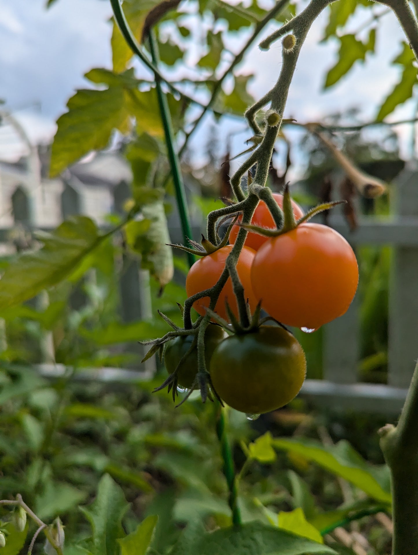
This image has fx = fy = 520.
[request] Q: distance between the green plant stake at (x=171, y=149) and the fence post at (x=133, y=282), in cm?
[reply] 113.1
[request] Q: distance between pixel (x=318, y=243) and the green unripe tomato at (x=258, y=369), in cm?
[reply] 6.7
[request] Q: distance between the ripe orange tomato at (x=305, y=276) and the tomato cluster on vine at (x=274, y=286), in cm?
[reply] 1.5
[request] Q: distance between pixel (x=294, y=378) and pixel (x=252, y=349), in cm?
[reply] 2.7
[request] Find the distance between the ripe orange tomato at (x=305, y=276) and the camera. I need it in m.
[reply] 0.248
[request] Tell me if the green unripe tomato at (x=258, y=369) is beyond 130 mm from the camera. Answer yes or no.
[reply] Yes
